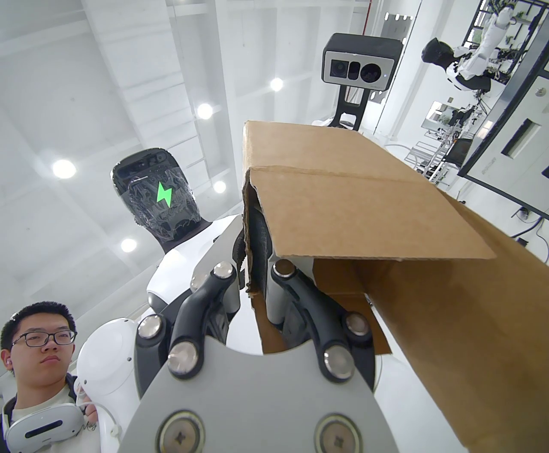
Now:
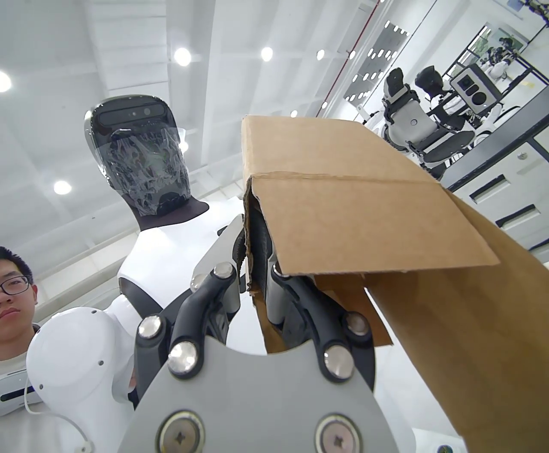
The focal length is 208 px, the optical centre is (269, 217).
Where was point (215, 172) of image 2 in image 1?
hidden
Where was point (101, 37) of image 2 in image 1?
[138, 114]
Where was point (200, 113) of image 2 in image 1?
[230, 154]
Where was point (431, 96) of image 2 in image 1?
[445, 67]
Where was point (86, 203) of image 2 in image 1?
[150, 253]
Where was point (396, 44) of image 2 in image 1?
[403, 31]
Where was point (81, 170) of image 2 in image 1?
[142, 226]
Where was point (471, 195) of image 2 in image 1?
[504, 150]
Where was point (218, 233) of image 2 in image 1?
[215, 239]
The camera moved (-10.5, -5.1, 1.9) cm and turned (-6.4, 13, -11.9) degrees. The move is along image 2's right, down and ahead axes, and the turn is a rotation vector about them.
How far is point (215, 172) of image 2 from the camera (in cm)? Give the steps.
Match in image 1: hidden, so can't triangulate
Estimated depth ≈ 497.9 cm
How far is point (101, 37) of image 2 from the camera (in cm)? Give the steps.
Match in image 1: (138, 114)
Lens distortion: too large to triangulate
Estimated depth ≈ 224.1 cm
